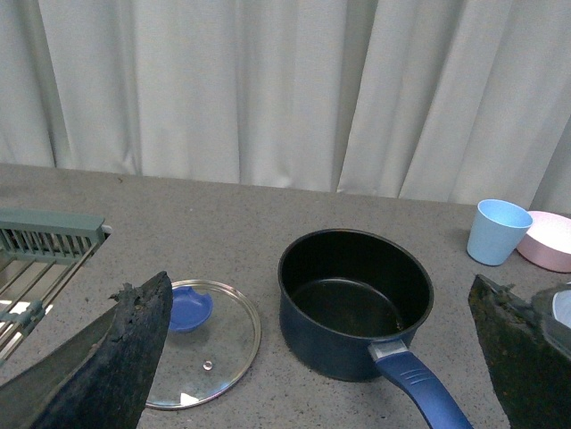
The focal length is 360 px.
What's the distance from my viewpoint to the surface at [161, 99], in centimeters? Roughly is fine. roughly 64 cm
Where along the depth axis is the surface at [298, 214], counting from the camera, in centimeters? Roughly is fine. roughly 65 cm
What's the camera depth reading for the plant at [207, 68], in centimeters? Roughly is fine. not in frame
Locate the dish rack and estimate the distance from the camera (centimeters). [45, 236], 60 cm
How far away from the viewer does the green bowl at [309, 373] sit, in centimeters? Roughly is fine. not in this picture
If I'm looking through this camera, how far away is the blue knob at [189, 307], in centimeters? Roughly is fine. roughly 39 cm
